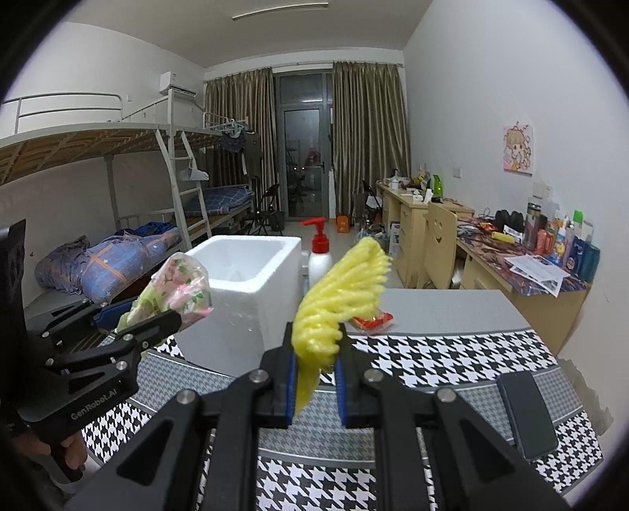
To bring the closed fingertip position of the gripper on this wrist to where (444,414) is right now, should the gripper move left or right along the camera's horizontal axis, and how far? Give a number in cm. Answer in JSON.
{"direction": "right", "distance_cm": 3.7}

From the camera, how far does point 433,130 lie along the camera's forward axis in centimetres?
222.2

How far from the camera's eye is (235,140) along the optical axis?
2557mm

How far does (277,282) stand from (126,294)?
1.955 metres

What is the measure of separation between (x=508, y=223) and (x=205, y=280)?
1.342 m

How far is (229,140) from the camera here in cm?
254.3

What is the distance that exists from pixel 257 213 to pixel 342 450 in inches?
126.66

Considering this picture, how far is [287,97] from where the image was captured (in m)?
3.214

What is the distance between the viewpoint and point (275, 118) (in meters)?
3.329

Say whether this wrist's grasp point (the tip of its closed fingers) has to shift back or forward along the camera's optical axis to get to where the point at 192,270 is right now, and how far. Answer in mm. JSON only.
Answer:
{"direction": "forward", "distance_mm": 36}

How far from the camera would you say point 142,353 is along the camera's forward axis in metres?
0.125

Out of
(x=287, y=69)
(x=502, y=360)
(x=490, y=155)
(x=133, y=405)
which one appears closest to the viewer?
(x=133, y=405)

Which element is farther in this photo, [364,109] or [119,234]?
[364,109]

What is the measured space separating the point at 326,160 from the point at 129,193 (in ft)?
9.599

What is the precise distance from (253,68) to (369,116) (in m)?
2.115

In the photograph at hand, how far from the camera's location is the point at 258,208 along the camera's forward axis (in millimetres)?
3775

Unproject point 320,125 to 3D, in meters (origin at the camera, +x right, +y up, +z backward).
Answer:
(0.080, 2.284, -3.386)

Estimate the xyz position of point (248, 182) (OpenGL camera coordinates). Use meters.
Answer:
(-1.029, 1.324, -3.473)

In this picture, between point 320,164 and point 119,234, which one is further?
point 320,164

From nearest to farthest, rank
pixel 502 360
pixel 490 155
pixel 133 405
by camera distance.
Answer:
1. pixel 133 405
2. pixel 502 360
3. pixel 490 155

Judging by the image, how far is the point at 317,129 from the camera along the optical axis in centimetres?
342.5

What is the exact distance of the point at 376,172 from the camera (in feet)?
11.295

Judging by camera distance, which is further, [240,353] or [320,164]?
[320,164]

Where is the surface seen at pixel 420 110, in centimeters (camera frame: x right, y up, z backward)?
(139.3, 207.8, -245.7)

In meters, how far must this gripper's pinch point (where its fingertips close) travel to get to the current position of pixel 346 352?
0.041

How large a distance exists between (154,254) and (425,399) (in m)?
1.848

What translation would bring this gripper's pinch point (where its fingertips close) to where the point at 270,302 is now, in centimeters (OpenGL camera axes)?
(-5.3, -0.3, -14.8)
